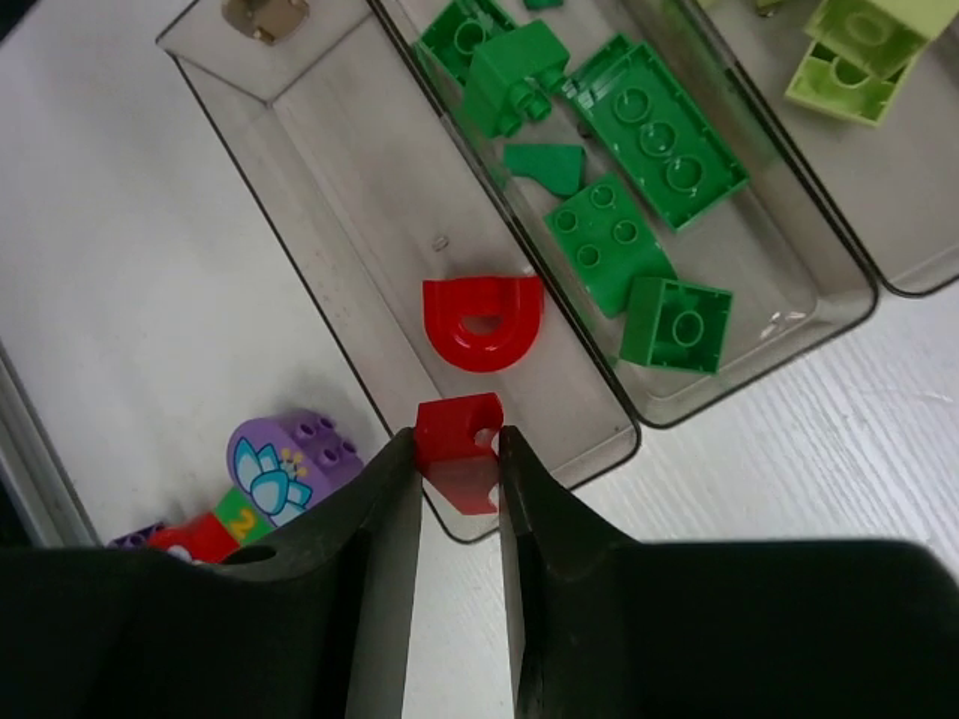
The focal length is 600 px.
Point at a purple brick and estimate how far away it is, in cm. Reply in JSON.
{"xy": [285, 457], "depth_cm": 26.4}
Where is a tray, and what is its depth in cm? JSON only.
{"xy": [890, 176], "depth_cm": 21.3}
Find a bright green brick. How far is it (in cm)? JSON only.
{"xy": [634, 105], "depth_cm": 21.6}
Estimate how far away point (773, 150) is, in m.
0.187
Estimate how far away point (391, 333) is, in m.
0.275
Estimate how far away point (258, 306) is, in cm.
29.7
